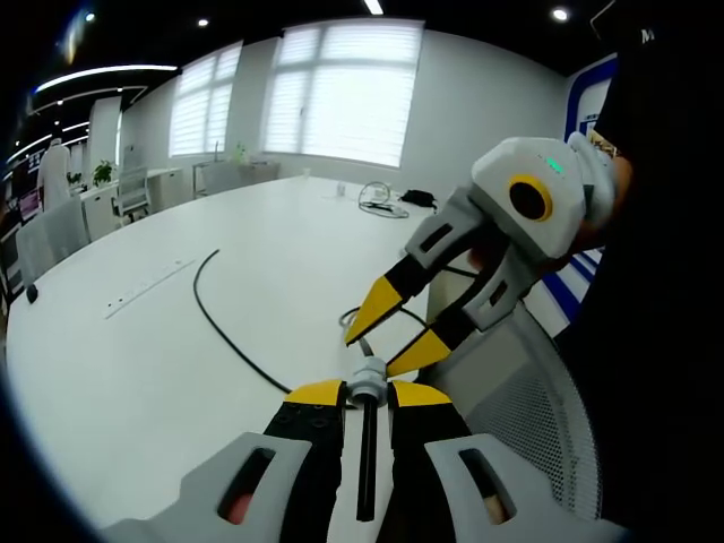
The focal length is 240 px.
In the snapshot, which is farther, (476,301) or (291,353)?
(291,353)

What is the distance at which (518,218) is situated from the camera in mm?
119

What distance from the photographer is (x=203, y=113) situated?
254.8 cm

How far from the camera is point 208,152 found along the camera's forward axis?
280.5cm

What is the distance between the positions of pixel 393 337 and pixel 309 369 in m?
0.161

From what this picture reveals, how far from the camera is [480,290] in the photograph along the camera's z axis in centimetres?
14.4

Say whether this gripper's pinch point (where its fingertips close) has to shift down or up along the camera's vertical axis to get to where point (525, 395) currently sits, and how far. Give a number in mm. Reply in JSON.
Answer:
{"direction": "down", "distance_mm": 76}

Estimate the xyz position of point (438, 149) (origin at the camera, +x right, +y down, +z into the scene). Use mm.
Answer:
(714, -1232, 2052)

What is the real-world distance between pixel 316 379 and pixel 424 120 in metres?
2.439

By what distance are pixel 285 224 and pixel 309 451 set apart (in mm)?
864

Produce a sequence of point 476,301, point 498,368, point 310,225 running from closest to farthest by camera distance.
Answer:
point 476,301 → point 498,368 → point 310,225

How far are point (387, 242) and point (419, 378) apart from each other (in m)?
0.550

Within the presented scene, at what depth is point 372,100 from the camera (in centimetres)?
204.5

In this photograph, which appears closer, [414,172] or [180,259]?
[180,259]

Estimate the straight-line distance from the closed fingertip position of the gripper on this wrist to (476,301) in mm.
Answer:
84

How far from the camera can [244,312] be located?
1.312 feet

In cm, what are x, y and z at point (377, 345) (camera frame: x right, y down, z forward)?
(1.9, 11.8, 38.9)

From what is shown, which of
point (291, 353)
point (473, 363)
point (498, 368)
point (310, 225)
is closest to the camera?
point (498, 368)

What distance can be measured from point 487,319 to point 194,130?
4.642 meters

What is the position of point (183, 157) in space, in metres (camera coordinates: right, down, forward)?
(-3.173, -2.048, 2.903)

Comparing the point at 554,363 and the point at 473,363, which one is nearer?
the point at 554,363

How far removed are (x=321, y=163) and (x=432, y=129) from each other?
1.279 metres

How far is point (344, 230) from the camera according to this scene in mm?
866

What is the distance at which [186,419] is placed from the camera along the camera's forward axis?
19.5 cm

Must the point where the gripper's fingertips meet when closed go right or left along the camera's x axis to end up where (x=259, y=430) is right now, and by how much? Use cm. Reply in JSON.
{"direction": "left", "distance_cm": 13.0}

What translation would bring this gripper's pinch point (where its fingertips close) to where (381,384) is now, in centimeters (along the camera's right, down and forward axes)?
(0.5, -0.1, 0.1)

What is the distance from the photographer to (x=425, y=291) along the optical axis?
0.570 meters
